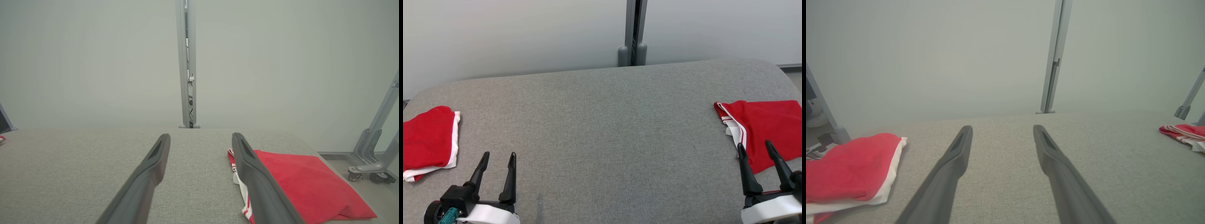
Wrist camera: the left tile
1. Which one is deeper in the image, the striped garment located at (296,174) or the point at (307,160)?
the point at (307,160)
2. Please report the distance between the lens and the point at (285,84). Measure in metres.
0.700 metres
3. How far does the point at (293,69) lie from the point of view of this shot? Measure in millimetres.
672 millimetres
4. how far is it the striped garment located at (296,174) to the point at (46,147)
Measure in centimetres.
60.5 centimetres
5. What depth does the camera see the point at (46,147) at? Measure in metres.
0.400 metres
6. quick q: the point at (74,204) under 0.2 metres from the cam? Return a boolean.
false
